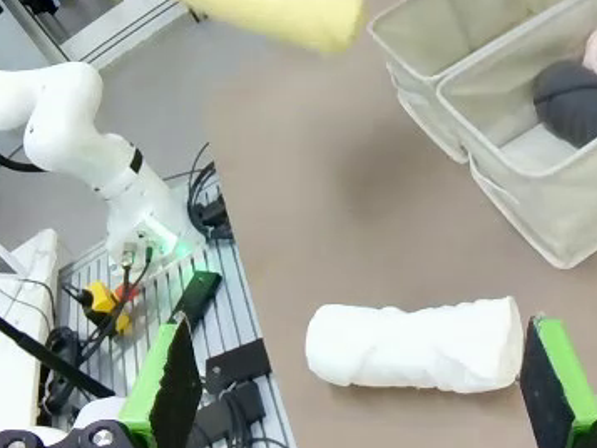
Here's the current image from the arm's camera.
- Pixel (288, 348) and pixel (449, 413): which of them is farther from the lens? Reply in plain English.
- Of pixel (288, 348) and pixel (449, 413), the one with the larger depth is pixel (288, 348).
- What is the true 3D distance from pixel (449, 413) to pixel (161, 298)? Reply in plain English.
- A string stretched from pixel (449, 413) to pixel (161, 298) would measure 70.1 centimetres.
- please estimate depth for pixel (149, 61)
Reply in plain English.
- From the lens, pixel (149, 61) is about 407.7 centimetres away.
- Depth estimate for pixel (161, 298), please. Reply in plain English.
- Looking through the camera, pixel (161, 298) is about 113.7 centimetres away.
